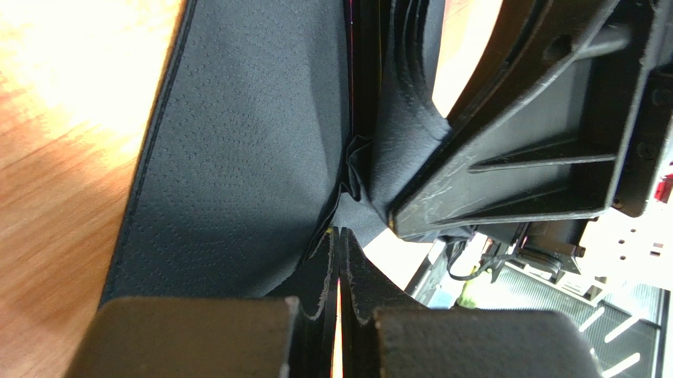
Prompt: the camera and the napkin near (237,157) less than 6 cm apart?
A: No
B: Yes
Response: A

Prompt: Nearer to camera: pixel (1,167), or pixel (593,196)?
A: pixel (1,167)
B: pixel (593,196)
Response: A

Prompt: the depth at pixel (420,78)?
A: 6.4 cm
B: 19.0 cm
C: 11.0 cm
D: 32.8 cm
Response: C

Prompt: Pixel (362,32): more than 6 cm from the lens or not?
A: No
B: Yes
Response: B

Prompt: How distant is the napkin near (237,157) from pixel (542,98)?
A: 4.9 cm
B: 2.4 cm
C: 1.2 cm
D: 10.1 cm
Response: D

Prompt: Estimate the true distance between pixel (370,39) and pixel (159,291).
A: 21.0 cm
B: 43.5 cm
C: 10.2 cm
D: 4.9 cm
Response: C

